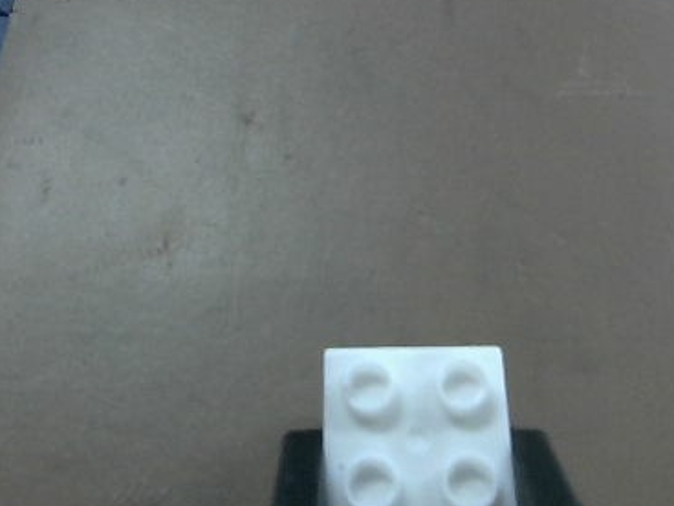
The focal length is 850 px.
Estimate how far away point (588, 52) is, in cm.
22.1
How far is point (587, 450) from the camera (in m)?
0.173
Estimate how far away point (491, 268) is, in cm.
19.2
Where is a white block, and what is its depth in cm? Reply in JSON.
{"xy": [418, 475], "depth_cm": 14.2}
